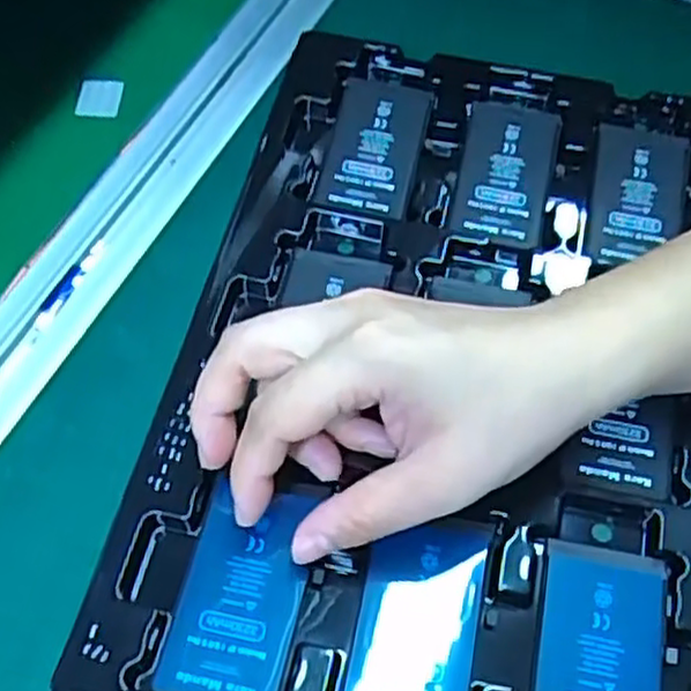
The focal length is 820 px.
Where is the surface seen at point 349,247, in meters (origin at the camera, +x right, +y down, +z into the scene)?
(0.002, -0.043, 0.373)

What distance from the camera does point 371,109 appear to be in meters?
0.410

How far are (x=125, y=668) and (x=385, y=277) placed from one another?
189mm

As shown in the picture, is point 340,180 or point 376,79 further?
point 376,79

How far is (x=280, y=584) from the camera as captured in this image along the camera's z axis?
0.288 meters

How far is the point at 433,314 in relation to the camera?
0.270m

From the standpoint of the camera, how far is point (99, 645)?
269 mm

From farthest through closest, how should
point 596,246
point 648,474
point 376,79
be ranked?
point 376,79
point 596,246
point 648,474

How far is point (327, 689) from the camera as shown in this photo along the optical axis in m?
0.265

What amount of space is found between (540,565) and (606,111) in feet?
0.757

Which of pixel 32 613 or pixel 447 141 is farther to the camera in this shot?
pixel 447 141

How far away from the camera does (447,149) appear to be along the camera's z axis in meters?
0.402

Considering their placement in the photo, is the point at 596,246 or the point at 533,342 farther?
the point at 596,246

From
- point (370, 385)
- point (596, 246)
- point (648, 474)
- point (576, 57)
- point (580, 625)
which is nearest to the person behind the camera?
point (370, 385)

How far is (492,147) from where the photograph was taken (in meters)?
0.399

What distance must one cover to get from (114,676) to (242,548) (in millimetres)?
61

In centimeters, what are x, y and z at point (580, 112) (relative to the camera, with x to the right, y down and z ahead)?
(11.4, -11.2, 40.6)

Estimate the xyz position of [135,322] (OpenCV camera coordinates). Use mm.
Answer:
(-89, -9, 355)

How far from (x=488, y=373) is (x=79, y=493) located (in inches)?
6.64

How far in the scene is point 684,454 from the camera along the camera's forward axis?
0.314 m

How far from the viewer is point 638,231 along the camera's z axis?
374 millimetres

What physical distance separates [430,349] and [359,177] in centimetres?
15.6

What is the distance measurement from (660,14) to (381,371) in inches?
14.10
